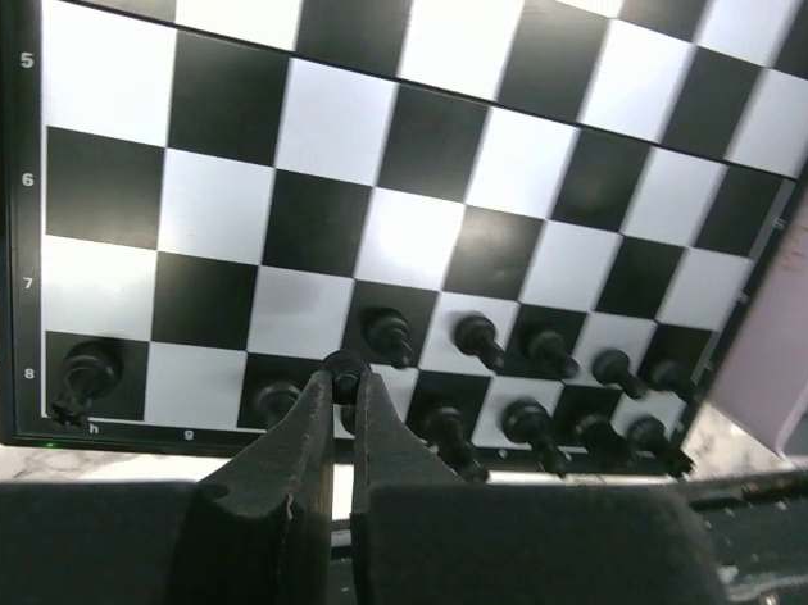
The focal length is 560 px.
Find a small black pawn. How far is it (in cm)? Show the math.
Position in the image: (609, 368)
Endpoints: (594, 359), (646, 384)
Apparent size = √((646 − 594)² + (384 − 359)²) = 58 px
True size ≈ 2.4 cm
Depth = focal length × true size ÷ apparent size = 560 × 2.4 ÷ 58 = 23.2 cm
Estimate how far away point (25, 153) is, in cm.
15.3
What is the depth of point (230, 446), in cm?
20.5
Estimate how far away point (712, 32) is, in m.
0.18
